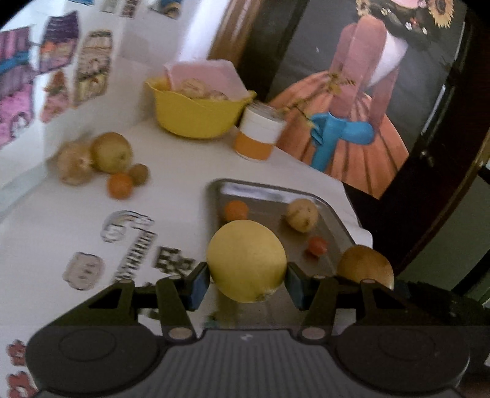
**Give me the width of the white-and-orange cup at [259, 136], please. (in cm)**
7.9

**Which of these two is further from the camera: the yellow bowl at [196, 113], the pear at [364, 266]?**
yellow bowl

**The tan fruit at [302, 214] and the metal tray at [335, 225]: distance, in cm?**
7.8

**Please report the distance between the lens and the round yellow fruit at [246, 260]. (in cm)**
12.5

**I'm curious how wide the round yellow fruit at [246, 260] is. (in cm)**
4.7

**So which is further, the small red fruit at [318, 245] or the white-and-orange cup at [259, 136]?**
white-and-orange cup

